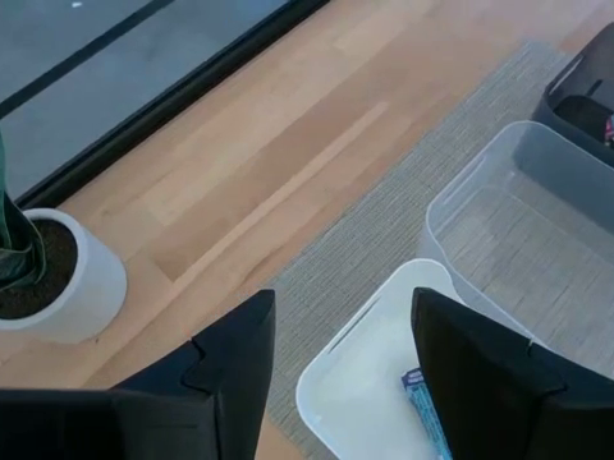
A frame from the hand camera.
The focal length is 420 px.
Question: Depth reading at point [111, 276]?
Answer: Around 33.7 cm.

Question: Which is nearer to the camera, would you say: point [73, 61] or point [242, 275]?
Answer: Point [242, 275].

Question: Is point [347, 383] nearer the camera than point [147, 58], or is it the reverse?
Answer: Point [347, 383].

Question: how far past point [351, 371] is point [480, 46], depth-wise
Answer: Around 16.2 cm.

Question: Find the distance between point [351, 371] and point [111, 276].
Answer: Around 21.1 cm.

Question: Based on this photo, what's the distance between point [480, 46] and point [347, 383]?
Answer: Around 41.5 cm.

